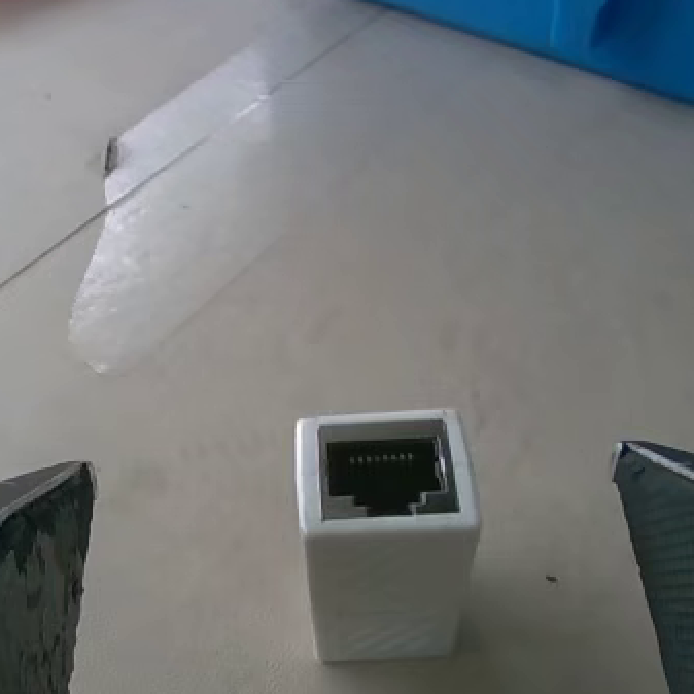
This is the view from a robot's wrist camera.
lens-to-white coupler distance (inches) = 3.8
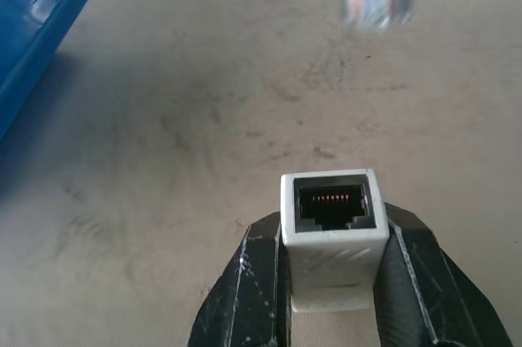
lens-to-white coupler distance (inches) = 3.2
